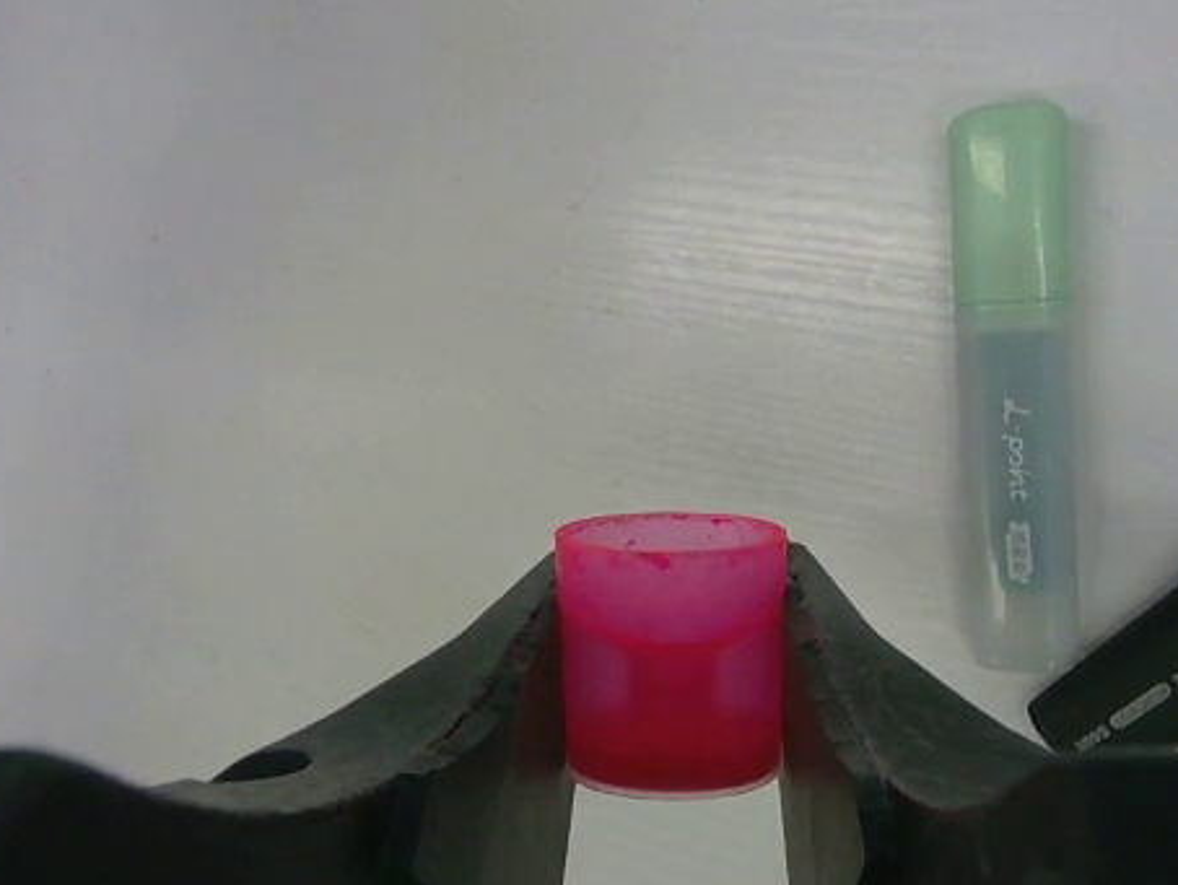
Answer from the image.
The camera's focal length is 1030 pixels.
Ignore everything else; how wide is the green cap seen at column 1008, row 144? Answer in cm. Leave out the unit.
2.2
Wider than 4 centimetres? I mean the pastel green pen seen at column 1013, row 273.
No.
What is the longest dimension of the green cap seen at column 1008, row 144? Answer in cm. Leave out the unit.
3.9
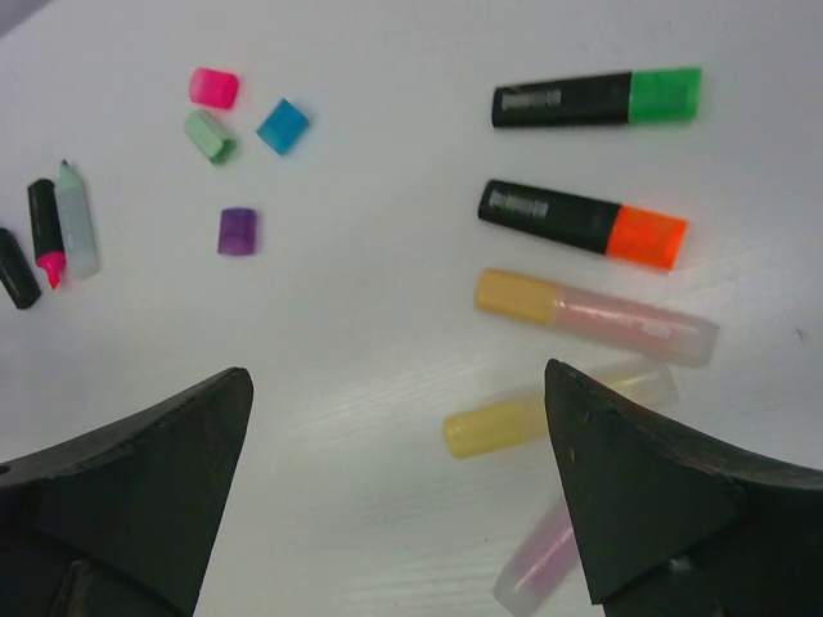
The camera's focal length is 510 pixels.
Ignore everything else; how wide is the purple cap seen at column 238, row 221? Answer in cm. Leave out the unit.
2.4
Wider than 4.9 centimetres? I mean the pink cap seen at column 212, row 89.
No.
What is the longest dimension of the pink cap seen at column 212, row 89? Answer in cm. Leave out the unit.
3.6
